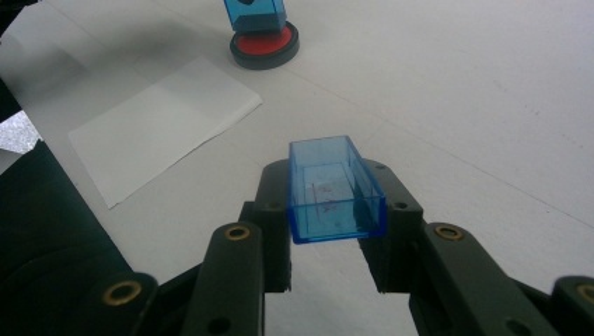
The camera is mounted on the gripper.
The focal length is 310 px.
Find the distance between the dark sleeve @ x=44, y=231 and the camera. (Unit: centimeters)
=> Maybe 22.1 cm.
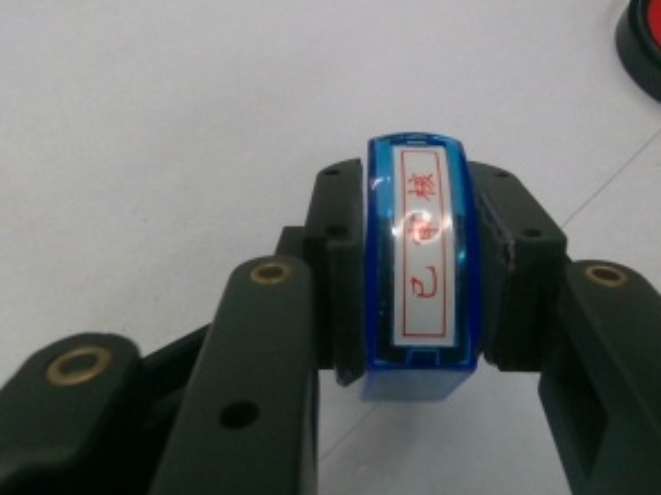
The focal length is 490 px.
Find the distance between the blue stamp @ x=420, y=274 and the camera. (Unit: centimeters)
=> Maybe 8.4 cm.
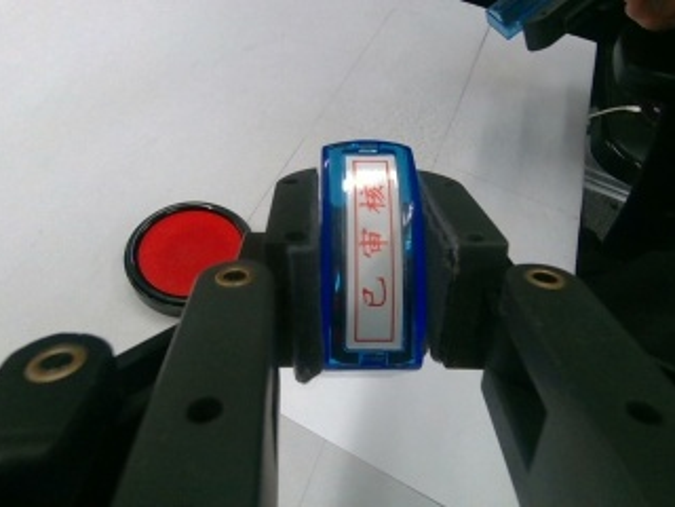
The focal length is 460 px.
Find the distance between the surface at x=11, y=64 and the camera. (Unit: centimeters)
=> Maybe 32.6 cm.
